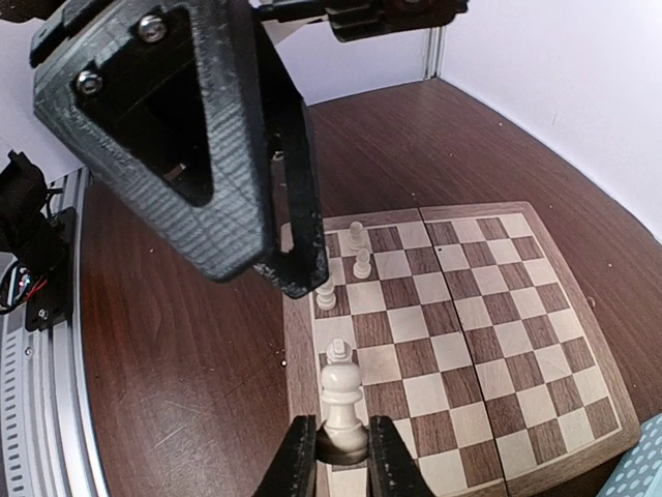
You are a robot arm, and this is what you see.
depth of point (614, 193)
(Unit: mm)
~432mm
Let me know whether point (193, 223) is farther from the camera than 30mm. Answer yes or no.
yes
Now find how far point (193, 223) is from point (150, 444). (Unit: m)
~0.266m
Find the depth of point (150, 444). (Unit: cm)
~23.0cm
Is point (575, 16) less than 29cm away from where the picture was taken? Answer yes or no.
no
